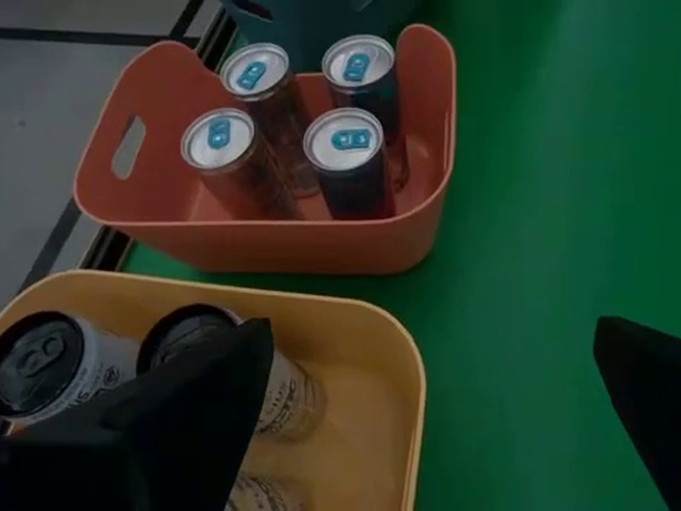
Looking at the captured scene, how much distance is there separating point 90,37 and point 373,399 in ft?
8.068

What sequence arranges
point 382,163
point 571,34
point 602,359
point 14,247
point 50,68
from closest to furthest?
1. point 602,359
2. point 382,163
3. point 571,34
4. point 14,247
5. point 50,68

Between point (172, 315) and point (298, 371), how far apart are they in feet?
0.332

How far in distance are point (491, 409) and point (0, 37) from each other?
2.876 meters

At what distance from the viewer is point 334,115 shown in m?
0.324

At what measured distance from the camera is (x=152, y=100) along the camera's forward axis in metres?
0.422

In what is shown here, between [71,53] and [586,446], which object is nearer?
[586,446]

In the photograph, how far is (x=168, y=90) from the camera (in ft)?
1.408

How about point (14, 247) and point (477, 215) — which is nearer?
point (477, 215)

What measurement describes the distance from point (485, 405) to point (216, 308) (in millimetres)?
205

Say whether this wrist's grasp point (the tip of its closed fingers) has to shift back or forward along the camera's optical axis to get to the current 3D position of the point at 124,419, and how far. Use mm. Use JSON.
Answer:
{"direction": "back", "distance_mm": 43}

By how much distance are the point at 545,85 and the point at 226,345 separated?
46.3cm

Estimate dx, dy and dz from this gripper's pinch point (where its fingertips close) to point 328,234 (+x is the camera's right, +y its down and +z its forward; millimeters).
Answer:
(-29, -34, 208)

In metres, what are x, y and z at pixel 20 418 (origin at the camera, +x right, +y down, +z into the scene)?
(-0.153, 0.078, 0.235)

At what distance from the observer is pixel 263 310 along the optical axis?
0.965 ft

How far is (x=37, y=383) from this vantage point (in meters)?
0.241

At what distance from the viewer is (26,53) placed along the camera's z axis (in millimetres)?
2244

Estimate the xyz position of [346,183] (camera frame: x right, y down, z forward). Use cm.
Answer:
(0.5, -5.0, 32.4)

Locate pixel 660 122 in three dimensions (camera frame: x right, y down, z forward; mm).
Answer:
(298, -124, 398)

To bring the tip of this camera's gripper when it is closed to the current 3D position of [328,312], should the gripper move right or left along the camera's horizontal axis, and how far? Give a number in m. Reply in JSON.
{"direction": "left", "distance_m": 0.028}

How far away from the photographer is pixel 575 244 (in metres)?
0.364

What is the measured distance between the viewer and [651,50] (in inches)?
17.25

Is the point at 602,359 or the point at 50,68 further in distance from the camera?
the point at 50,68

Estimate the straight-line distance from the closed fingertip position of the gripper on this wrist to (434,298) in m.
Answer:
0.270

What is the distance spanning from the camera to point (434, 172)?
16.67 inches

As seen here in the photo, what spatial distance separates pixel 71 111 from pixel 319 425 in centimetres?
210.9

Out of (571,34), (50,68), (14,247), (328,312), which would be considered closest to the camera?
(328,312)
